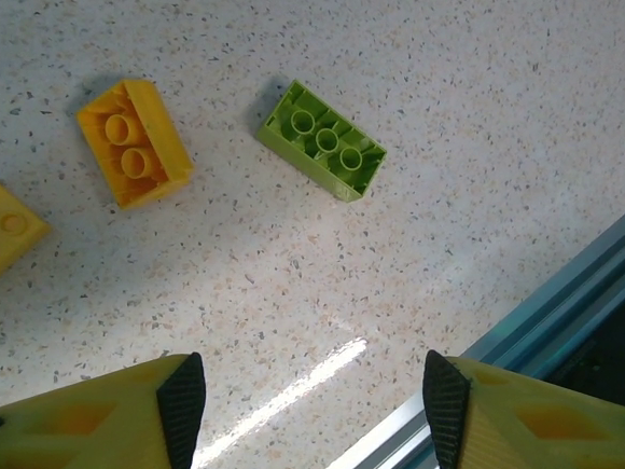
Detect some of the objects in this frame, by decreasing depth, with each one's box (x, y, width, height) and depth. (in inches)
green toy brick: [258, 81, 128, 121], 8.6 in
yellow toy brick: [77, 80, 117, 129], 7.0 in

